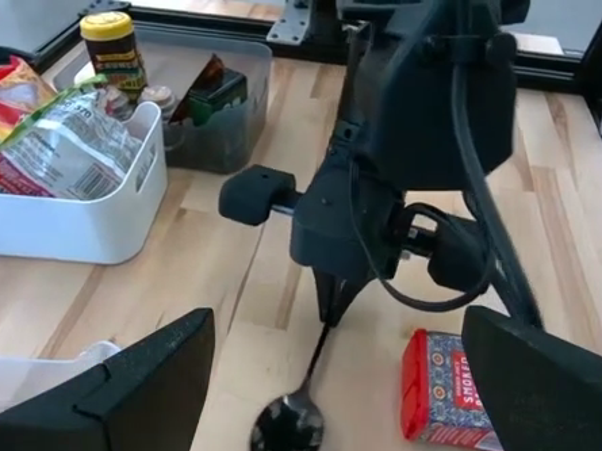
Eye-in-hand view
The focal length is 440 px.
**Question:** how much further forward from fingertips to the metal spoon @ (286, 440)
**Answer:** 13.1 cm

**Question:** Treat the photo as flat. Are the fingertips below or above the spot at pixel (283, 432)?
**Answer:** above

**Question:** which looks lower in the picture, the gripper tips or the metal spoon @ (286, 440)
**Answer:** the metal spoon @ (286, 440)

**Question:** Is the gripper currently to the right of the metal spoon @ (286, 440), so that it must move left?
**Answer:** yes

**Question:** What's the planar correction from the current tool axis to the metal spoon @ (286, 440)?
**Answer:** 2.0 cm to the left; 16.3 cm down

